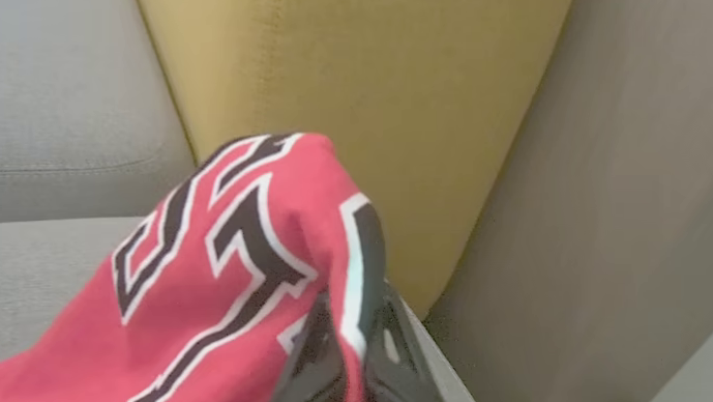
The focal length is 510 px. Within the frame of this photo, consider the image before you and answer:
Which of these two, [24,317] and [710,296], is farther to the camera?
[710,296]

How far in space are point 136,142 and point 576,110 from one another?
0.427 meters

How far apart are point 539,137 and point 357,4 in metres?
0.261

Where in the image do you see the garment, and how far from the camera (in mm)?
(184, 341), 118 mm

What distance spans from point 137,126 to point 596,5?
0.452 metres

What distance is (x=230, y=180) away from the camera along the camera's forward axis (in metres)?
0.123

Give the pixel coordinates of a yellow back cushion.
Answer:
[350, 0]

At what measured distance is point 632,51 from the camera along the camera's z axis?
46.7 cm

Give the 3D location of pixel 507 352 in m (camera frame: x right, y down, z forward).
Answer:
(0.187, 0.188, 0.618)

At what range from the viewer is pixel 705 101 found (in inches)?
16.30

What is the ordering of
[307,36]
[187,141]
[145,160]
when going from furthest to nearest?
[187,141]
[145,160]
[307,36]

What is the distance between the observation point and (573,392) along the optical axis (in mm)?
577

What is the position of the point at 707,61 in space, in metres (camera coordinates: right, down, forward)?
(0.275, -0.109, 0.412)

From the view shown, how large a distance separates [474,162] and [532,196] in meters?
0.086

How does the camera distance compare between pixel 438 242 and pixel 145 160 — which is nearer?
pixel 145 160

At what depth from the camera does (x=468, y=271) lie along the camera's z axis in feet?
2.185

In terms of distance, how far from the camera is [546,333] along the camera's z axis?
0.563 m

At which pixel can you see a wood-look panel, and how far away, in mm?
(702,103), 415 mm

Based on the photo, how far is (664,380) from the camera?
26.98 inches

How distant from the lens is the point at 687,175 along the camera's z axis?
1.400 feet
